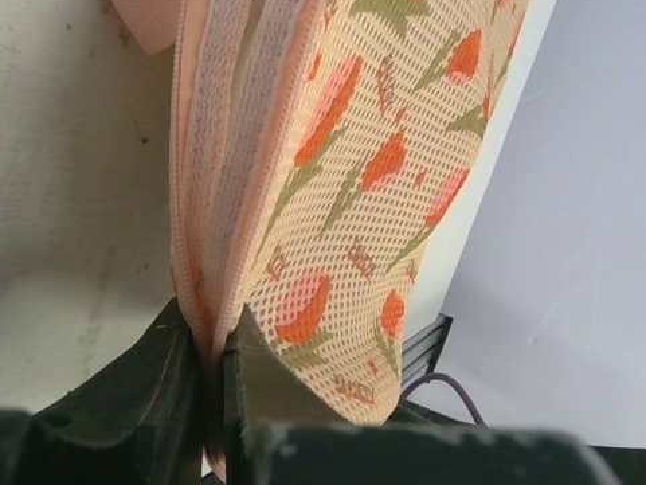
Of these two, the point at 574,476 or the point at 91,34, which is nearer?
the point at 574,476

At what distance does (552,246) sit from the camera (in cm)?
69.9

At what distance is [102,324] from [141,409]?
119 millimetres

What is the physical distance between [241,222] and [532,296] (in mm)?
655

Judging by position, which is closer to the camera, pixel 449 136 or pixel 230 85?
pixel 230 85

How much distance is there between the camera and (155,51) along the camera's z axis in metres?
0.157

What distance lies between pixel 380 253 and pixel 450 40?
0.239 ft

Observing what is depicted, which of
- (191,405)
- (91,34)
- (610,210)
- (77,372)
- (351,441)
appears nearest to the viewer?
(351,441)

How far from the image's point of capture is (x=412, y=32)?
16.9 centimetres

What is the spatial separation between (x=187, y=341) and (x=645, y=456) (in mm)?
215

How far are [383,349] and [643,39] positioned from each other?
57.8cm

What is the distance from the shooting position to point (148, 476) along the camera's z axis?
59 mm

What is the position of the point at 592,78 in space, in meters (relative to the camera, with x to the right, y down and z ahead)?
(0.285, -0.176, 0.671)

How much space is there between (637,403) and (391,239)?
58.5 cm

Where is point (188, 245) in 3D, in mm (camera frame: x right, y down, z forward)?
(-27, 1, 113)

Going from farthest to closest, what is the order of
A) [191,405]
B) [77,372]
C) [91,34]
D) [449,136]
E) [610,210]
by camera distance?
1. [610,210]
2. [449,136]
3. [77,372]
4. [91,34]
5. [191,405]

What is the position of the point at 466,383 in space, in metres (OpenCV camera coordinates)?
(0.173, 0.174, 0.749)

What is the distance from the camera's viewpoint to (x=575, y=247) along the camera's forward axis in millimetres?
690

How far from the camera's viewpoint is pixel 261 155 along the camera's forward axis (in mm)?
109

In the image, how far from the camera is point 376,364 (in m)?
0.218

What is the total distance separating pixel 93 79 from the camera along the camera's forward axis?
0.479 ft

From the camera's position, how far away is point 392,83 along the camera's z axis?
171mm
